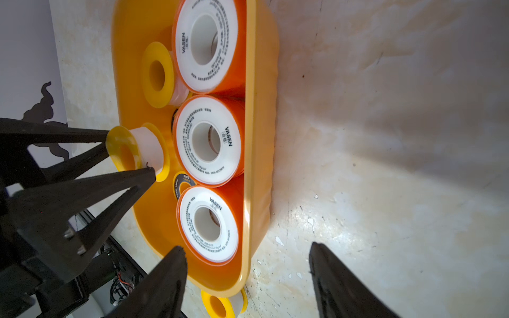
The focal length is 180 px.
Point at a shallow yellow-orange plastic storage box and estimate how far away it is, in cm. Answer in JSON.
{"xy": [142, 19], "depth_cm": 17.5}
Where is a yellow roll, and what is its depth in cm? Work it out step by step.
Location: (165, 89)
Edges: (146, 47), (171, 105)
Size in the image = √((171 - 146)² + (105 - 47)²) = 63 px
True size ≈ 6.1 cm
Depth = focal length × true size / size in the image = 180 × 6.1 / 63 = 17.4 cm
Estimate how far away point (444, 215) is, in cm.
11.7
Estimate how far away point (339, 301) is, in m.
0.070
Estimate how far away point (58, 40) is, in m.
0.426
